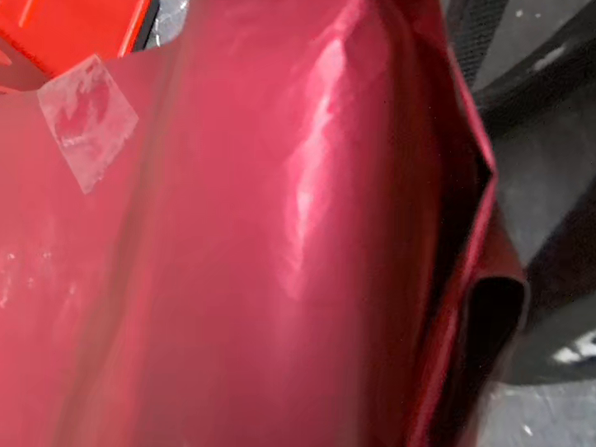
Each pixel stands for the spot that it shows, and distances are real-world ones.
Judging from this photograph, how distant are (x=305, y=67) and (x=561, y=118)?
0.094 m

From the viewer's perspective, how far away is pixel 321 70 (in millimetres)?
72

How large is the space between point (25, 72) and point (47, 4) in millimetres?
29

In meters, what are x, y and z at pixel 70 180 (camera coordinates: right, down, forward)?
(-0.051, -0.009, 0.116)

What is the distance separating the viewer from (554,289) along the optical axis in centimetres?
8.4

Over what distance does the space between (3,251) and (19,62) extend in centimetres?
11.2

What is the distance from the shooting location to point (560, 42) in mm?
129

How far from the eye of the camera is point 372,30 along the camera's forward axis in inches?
2.86

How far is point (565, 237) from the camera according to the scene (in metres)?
0.082

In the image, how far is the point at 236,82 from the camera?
3.04 inches

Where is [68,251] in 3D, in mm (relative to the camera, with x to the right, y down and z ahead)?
(-48, 5, 110)

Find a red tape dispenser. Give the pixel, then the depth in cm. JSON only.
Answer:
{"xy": [20, 2], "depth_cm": 19.2}

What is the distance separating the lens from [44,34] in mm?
200

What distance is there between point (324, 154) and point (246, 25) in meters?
0.023

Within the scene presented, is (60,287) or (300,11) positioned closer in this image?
(300,11)

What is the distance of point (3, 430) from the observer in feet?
0.340
